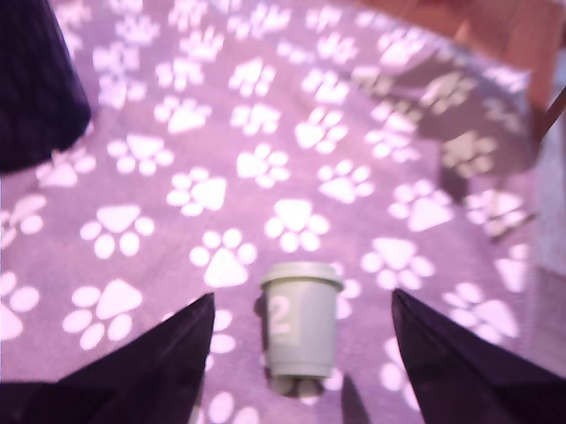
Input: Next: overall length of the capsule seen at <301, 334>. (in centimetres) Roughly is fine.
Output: 4 cm
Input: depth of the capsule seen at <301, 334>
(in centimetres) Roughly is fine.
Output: 13 cm
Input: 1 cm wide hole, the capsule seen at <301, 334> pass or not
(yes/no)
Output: no
